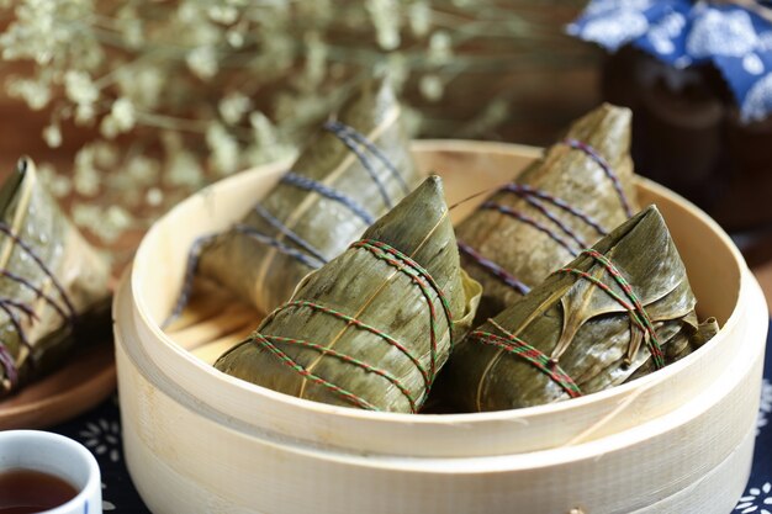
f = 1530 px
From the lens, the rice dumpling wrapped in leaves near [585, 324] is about 21 inches away.
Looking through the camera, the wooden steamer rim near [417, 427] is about 19 inches away.
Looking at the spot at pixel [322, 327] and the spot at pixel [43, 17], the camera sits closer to the spot at pixel [322, 327].
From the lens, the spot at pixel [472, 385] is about 21 inches away.
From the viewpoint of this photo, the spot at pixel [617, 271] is 21 inches away.
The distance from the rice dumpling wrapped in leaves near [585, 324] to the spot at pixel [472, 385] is 2 inches.
